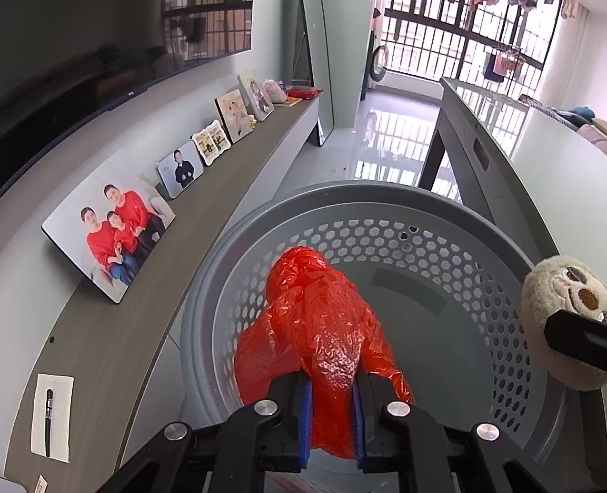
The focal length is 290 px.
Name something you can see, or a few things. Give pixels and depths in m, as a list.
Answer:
- crumpled red plastic bag [322, 322]: 0.104 m

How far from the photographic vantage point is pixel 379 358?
10.6 cm

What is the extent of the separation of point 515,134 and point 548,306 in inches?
18.29

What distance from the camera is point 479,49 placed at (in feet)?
8.647

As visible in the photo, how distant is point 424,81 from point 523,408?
3.946m

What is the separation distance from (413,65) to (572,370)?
412.5 cm

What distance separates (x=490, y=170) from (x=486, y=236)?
26.4 centimetres

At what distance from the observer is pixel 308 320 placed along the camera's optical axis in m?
0.106

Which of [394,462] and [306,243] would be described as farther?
[306,243]

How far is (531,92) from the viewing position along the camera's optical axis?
2.635 m

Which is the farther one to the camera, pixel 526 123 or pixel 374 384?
pixel 526 123

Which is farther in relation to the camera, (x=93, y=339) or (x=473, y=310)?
(x=93, y=339)

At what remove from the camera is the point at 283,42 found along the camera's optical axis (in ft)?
5.147

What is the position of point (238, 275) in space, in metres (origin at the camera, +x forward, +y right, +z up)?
(0.206, -0.047, -0.020)

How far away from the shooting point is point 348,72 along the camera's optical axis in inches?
75.21

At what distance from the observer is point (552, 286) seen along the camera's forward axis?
0.329ft

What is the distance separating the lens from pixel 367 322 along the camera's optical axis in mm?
115

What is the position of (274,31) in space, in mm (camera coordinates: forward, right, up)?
(1385, -202, 1283)
